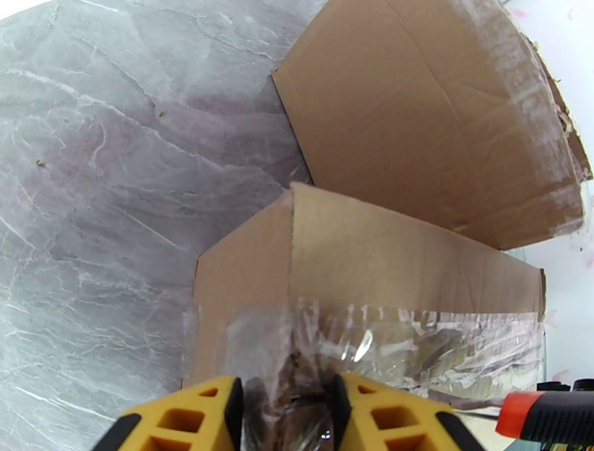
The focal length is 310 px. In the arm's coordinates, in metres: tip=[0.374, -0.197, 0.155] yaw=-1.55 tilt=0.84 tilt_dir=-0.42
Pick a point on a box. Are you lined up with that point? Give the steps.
Box: pixel (423, 111)
Where the gripper would land if it went straight down: (297, 385)
Error right in the image: about 0.094 m
Error up in the image: about 0.141 m
Image right, in the arm's axes = (cos(yaw), sin(yaw)) = (cos(-1.55), sin(-1.55)) = (0.021, -1.000)
Image up, in the arm's axes = (-sin(yaw), cos(yaw)) = (1.000, 0.021)
Move = error right * image right + error up * image up = 0.094 * (0.021, -1.000) + 0.141 * (1.000, 0.021) = (0.143, -0.091) m
New position = tip + move = (0.374, -0.197) + (0.143, -0.091) = (0.517, -0.288) m
Length of the move = sqrt(0.143^2 + (-0.091)^2) = 0.169 m
Lined up (within 0.02 m)? 0.169 >= 0.02, so no
